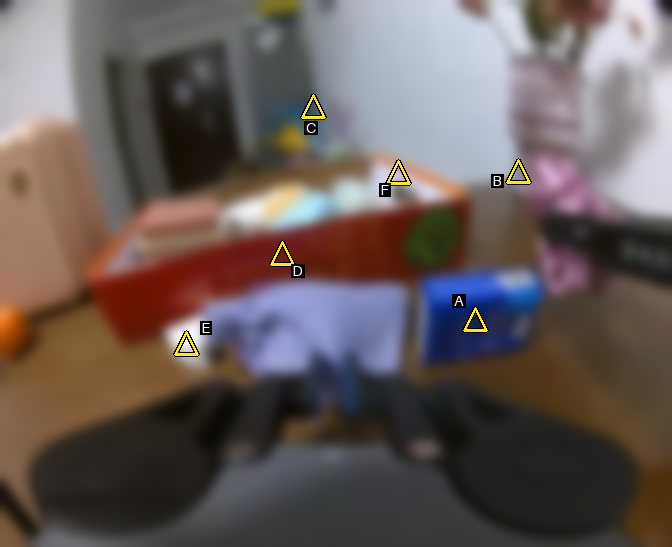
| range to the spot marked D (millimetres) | 225 |
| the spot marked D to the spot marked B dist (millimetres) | 450 |
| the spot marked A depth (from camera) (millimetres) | 163 |
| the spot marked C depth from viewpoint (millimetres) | 2554 |
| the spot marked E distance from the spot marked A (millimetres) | 185 |
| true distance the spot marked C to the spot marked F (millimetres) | 2644 |
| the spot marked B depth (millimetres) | 449 |
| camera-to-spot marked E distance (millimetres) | 198 |
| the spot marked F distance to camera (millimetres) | 368 |
